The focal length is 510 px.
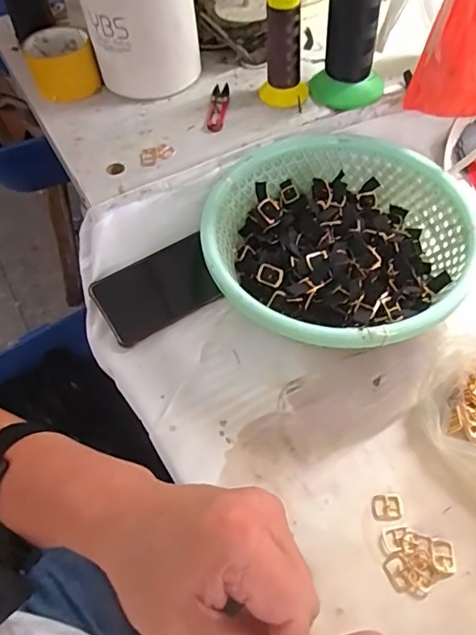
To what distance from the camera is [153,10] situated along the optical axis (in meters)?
0.595

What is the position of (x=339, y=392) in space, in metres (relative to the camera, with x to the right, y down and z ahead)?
(0.100, 0.075, 0.495)

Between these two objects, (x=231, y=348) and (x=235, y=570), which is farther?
(x=231, y=348)

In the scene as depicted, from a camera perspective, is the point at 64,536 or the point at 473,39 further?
the point at 473,39

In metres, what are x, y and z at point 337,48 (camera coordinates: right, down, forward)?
(0.114, -0.300, 0.577)

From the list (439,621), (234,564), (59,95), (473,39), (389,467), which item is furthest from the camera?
(59,95)

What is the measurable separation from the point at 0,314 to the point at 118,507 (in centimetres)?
156.1

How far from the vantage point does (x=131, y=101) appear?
2.190ft

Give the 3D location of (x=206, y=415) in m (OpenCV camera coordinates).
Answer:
(-0.028, 0.095, 0.490)

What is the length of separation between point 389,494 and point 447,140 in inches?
18.63

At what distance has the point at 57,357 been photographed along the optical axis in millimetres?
1273

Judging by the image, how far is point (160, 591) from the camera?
231 mm

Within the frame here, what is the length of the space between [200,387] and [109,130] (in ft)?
1.105

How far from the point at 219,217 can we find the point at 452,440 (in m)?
0.313

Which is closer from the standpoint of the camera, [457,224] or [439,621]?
[439,621]

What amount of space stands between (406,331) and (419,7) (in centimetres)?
39.9

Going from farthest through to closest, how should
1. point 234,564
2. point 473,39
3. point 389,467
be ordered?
1. point 473,39
2. point 389,467
3. point 234,564

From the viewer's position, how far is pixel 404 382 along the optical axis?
0.494 metres

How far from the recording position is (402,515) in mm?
420

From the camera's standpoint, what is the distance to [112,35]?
24.31 inches

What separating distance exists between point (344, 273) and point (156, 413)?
22.4 cm

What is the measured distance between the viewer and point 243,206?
1.887ft

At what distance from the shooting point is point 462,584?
1.270 ft
